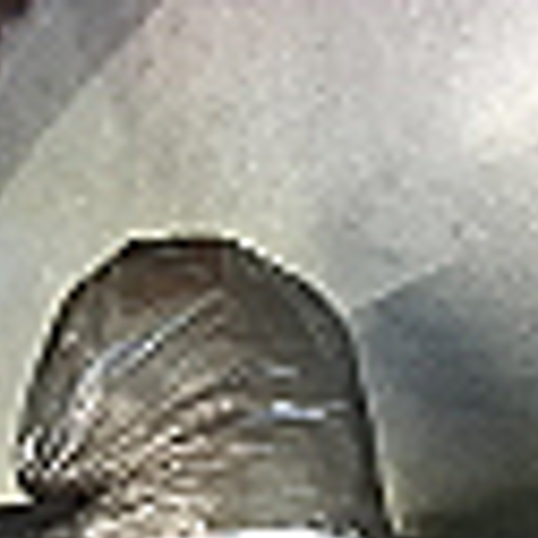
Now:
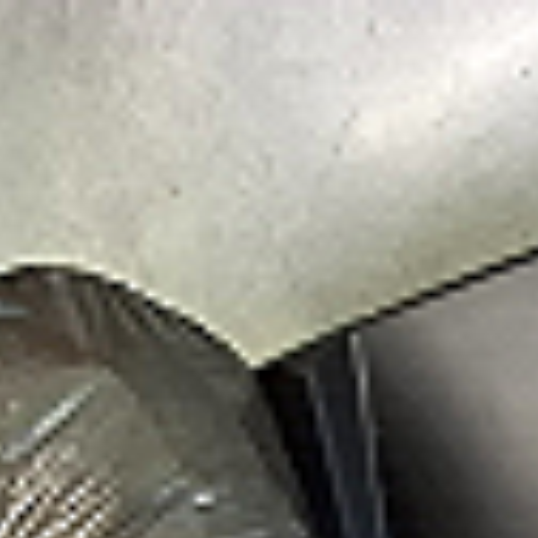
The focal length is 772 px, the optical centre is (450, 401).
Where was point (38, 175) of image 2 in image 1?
hidden
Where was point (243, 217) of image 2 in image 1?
hidden
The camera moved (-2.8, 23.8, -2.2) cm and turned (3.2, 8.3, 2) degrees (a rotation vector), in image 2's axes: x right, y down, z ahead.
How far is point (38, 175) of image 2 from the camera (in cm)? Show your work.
Match in image 1: hidden, so can't triangulate
Estimated depth ~ 101.5 cm
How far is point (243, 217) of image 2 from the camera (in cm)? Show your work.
Match in image 1: hidden, so can't triangulate
Estimated depth ~ 85.4 cm
